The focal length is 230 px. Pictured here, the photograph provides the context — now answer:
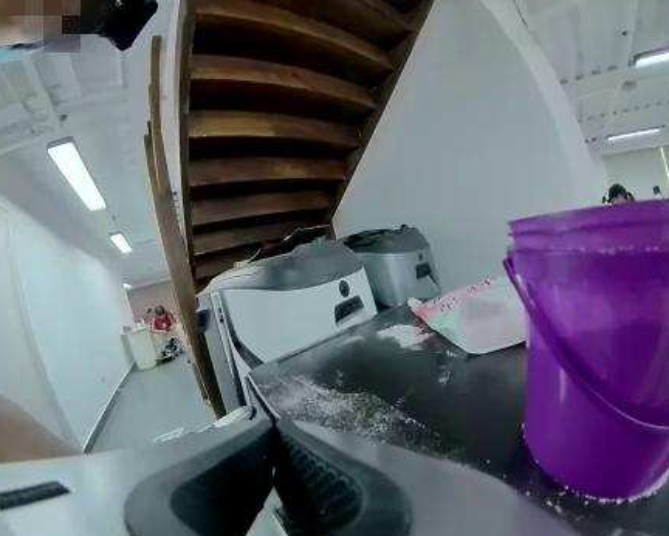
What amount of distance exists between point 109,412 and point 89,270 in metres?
2.062

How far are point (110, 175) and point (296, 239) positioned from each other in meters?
2.588

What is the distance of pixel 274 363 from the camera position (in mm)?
407

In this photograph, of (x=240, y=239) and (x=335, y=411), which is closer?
(x=335, y=411)

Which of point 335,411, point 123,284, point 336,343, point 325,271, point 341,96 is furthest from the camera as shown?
point 123,284

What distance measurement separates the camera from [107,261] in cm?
315.2

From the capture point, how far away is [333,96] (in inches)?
48.48

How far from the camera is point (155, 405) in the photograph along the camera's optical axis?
1.708 meters

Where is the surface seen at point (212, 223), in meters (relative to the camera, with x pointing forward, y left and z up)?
(1.483, 0.822, 0.330)

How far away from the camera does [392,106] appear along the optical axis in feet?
4.536

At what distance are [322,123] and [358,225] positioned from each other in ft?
2.452

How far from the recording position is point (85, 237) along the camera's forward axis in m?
2.327

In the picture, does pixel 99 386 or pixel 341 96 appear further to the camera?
pixel 99 386

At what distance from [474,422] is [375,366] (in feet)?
0.551

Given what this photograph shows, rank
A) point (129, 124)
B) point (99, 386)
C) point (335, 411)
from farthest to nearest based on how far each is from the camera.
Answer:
point (99, 386) → point (129, 124) → point (335, 411)

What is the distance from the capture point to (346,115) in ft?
4.756

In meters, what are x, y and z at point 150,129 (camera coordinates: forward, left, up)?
(1.214, 1.175, 1.020)

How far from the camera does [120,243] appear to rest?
9.196 ft

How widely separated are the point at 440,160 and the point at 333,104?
67.5 centimetres

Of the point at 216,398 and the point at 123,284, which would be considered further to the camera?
the point at 123,284

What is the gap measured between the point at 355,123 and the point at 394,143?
1.106ft

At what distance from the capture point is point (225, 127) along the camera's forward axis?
103.0cm

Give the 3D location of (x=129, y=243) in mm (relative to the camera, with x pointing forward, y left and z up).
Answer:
(3012, 3360, 545)
